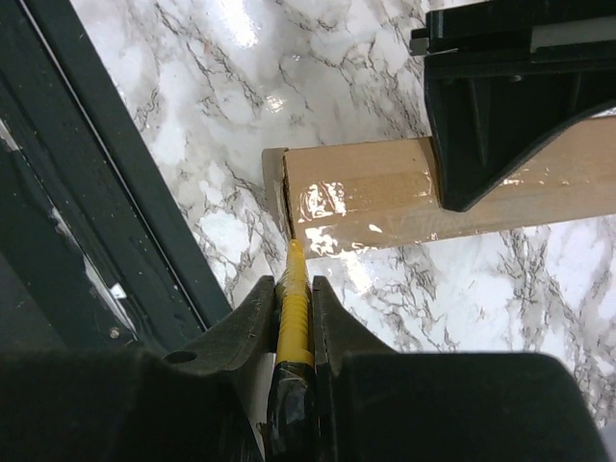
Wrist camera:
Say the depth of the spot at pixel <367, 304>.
42.5 centimetres
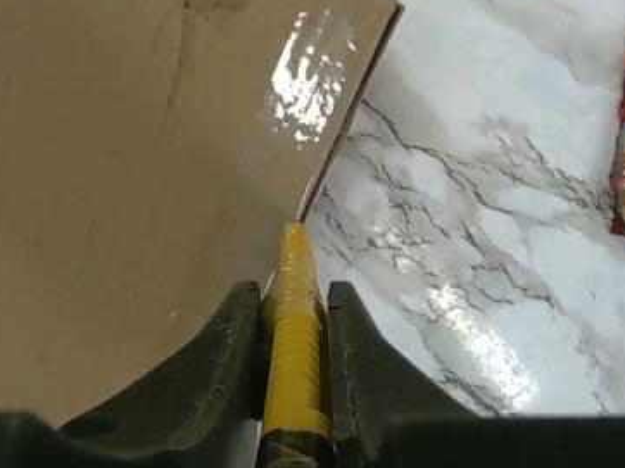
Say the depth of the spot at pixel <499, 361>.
27.8 centimetres
